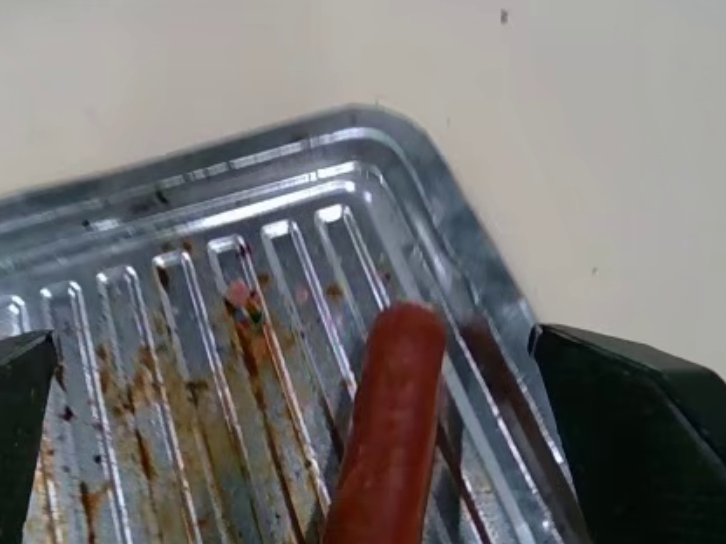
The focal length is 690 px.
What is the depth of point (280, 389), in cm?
15.1
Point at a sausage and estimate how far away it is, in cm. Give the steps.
Position in the image: (372, 487)
Endpoints: (330, 504), (425, 514)
Size in pixels = √((425 - 330)² + (514 - 504)²) = 96 px
Physical size ≈ 1.7 cm
Distance = focal length · physical size / size in pixels = 690 · 1.7 / 96 = 12.2 cm
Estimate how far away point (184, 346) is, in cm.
15.6
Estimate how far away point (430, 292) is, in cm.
15.6
